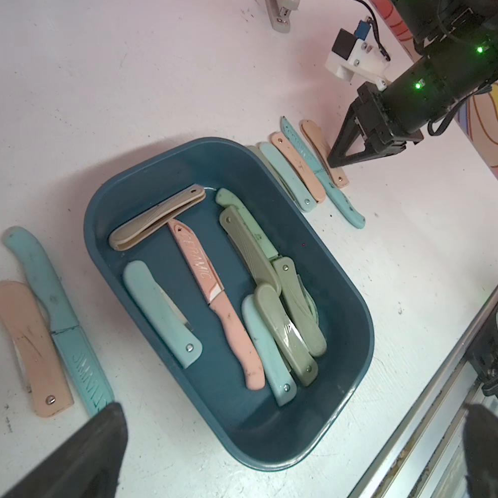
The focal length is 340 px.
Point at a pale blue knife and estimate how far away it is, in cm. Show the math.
Pixel: (161, 312)
Endpoints: (126, 265), (196, 360)
Size in the image = sqrt((196 - 126)^2 + (360 - 265)^2) = 118 px
Real size: about 9.4 cm
Depth = focal length * real size / size in the image = 340 * 9.4 / 118 = 27.1 cm
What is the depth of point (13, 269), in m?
0.259
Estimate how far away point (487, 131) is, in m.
0.652
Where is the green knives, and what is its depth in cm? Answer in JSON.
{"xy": [276, 299], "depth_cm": 31.8}
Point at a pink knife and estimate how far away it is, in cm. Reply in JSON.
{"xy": [224, 314], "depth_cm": 30.2}
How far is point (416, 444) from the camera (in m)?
0.346
